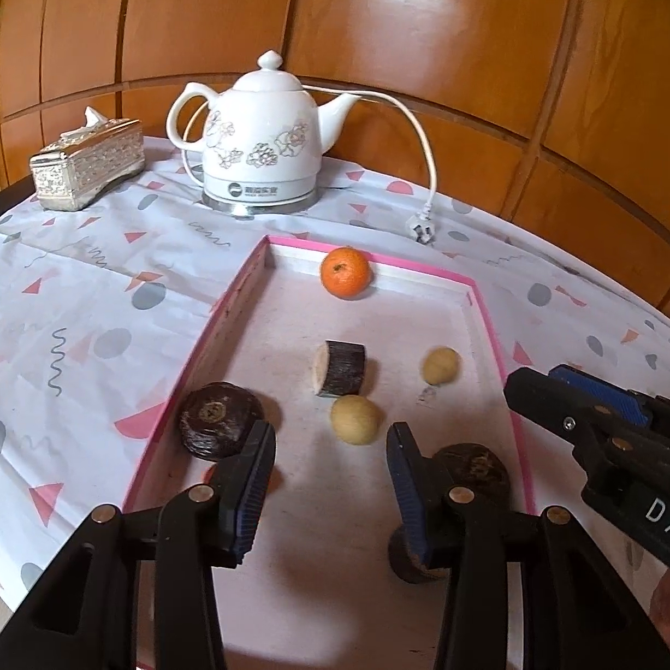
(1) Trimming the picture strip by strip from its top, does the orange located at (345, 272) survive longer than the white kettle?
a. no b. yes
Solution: b
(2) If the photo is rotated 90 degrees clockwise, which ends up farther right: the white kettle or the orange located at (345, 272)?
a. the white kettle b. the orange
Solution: a
